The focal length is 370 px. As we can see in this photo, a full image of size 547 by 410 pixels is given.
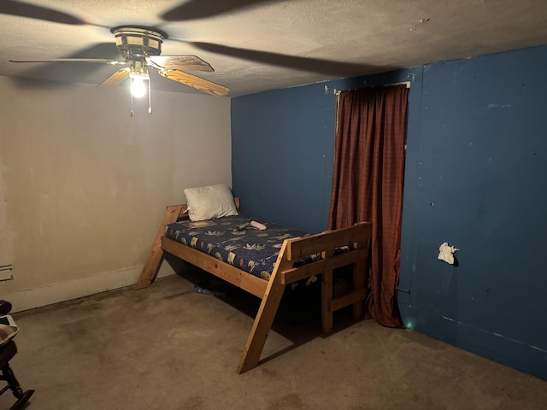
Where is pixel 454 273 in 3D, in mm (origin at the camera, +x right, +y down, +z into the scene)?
(1306, 497, 2646)

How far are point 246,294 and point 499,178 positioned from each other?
7.80 ft

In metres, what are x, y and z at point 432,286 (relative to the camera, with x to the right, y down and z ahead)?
(1.20, 0.62, 2.76)

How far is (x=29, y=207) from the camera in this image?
3.26 m

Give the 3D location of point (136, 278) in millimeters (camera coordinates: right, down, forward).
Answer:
(-1465, 790, 3914)

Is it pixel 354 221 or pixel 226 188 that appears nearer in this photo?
pixel 354 221

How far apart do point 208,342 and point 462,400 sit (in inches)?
67.1

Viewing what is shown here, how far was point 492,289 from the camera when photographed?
97.3 inches

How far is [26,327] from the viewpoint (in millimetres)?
2977

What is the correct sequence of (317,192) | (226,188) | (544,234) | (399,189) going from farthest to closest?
(226,188) > (317,192) > (399,189) > (544,234)

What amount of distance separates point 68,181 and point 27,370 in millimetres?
1684

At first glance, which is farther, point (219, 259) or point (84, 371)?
point (219, 259)

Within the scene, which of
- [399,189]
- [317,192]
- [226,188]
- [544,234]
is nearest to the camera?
[544,234]

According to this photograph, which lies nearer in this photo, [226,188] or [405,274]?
[405,274]

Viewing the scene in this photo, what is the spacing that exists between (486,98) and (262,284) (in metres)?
1.93

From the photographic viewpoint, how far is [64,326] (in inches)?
118

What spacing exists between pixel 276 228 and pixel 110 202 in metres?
1.69

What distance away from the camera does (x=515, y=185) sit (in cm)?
231

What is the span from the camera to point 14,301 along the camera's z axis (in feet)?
10.6

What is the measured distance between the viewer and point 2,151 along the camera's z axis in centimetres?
308

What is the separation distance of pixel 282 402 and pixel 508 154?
2.06 metres

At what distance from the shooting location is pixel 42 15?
1637 mm

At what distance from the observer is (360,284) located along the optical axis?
9.97 feet
